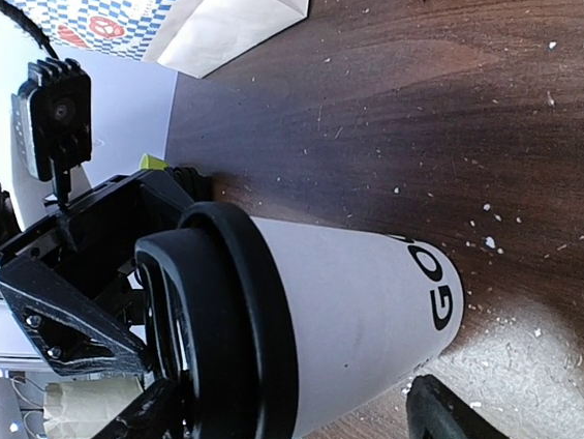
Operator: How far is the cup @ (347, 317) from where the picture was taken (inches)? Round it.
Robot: approx. 3 in
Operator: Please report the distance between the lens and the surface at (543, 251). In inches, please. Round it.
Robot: approx. 5 in
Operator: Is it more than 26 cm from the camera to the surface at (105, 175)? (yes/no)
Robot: yes
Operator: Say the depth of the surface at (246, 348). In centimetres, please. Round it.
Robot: approx. 7 cm
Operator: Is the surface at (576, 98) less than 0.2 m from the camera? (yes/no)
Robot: yes
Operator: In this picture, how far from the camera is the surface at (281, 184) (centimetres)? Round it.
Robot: approx. 28 cm
